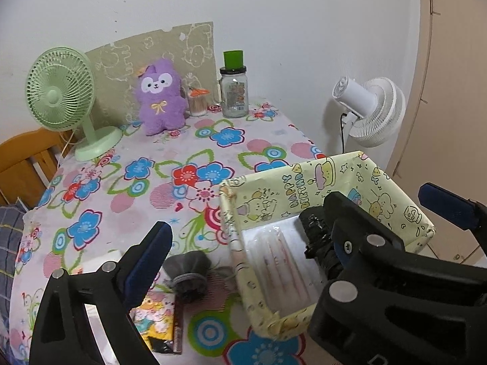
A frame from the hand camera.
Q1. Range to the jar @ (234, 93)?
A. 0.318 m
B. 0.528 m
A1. B. 0.528 m

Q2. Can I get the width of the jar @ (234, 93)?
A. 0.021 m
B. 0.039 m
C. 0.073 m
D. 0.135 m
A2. C. 0.073 m

